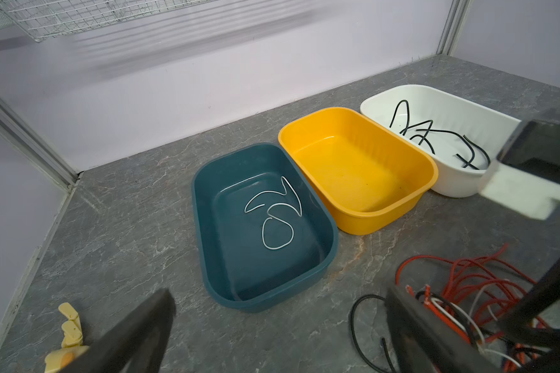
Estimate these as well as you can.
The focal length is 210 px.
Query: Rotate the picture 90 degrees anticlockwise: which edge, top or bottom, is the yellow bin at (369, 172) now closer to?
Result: top
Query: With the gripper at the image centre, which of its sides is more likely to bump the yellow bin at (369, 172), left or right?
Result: right
